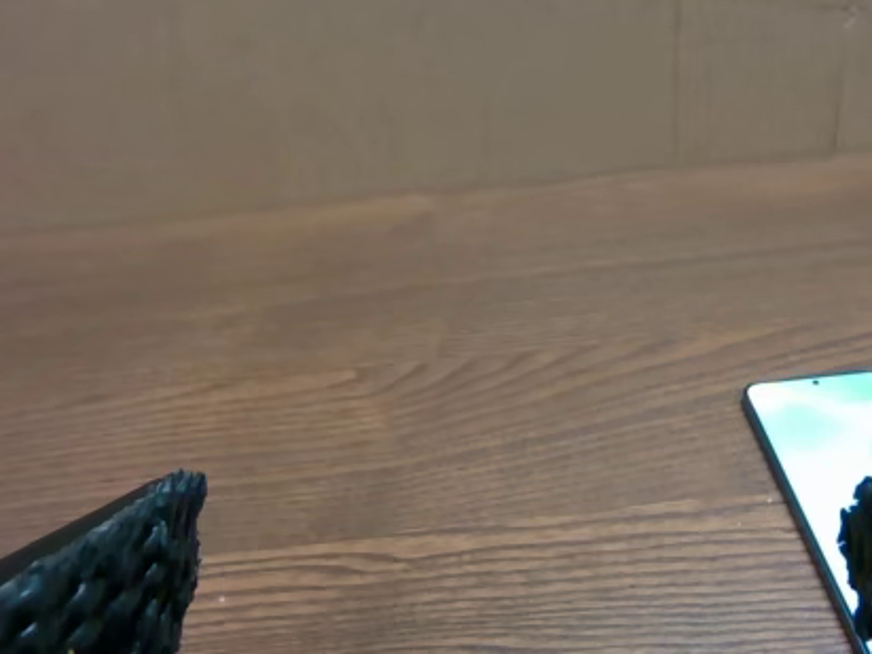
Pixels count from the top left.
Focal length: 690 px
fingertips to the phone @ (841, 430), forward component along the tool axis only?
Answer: ~190 mm
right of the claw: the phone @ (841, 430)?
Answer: yes
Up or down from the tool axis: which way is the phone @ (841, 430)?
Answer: down
